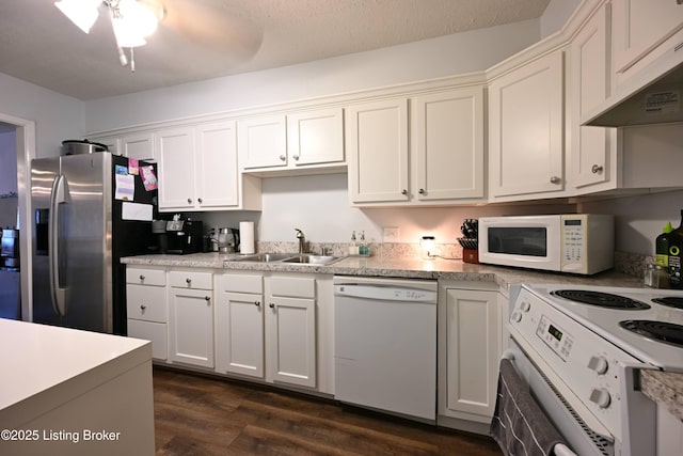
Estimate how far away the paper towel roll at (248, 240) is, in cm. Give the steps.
Edges: (246, 221), (247, 254)
Actual span ≈ 29.8 cm
Apparent span = √((247 - 246)² + (254 - 221)²) = 33 px
Focal length ≈ 280 px
Depth = focal length × actual span / apparent span = 280 × 29.8 / 33 = 252.8 cm
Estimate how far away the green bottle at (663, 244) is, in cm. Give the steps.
Edges: (668, 221), (662, 266)
Actual span ≈ 18.7 cm
Apparent span = √((668 - 662)² + (266 - 221)²) = 45 px
Depth = focal length × actual span / apparent span = 280 × 18.7 / 45 = 116.4 cm
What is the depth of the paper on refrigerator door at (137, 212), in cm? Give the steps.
Edges: (121, 211), (152, 213)
Actual span ≈ 27.7 cm
Apparent span = √((152 - 121)² + (213 - 211)²) = 31 px
Depth = focal length × actual span / apparent span = 280 × 27.7 / 31 = 250.2 cm
